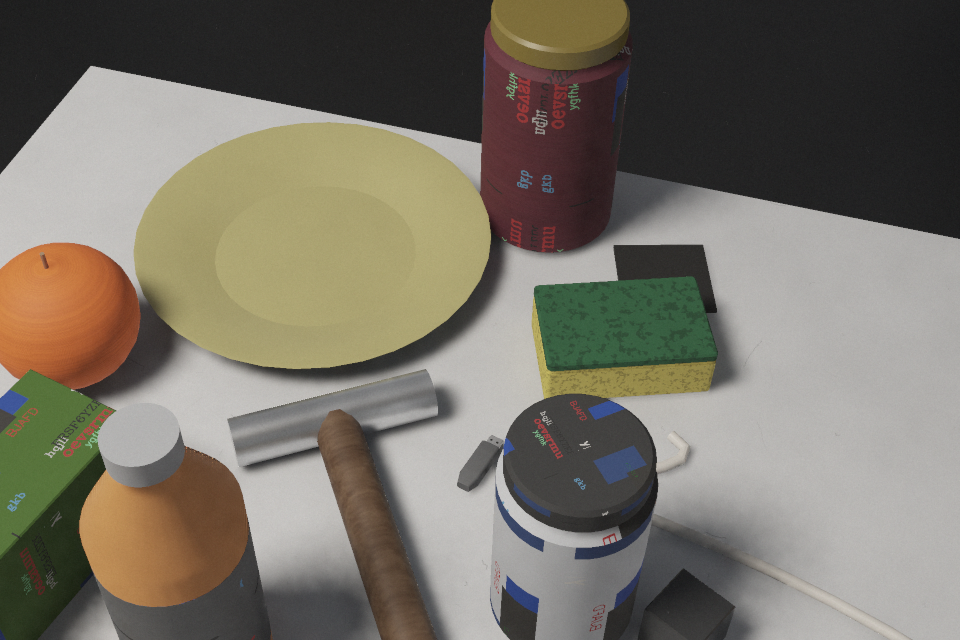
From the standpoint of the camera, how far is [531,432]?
53.4 cm

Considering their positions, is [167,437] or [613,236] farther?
[613,236]

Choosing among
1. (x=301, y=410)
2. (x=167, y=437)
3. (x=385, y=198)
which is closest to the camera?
(x=167, y=437)

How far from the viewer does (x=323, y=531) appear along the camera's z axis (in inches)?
25.39

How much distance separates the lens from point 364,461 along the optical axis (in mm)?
646

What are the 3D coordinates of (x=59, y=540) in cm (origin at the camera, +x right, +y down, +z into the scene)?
(-19.6, 10.3, 58.5)

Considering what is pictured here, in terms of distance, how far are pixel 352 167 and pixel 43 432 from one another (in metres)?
0.301

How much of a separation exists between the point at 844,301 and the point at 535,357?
195mm

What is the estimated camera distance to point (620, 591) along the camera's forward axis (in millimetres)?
559

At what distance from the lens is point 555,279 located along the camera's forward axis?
771 mm

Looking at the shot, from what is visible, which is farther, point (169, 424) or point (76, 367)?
point (76, 367)

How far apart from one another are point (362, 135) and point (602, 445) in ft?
1.223

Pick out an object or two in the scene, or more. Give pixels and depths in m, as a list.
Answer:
- jar [553, 119]: 0.702 m
- sponge [623, 338]: 0.694 m

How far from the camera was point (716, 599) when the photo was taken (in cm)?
58.8

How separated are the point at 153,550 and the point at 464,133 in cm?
171.2

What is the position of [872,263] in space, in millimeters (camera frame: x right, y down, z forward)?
(246, -35, 786)

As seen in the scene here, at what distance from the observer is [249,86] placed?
2218 mm

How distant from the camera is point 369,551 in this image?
0.610 meters
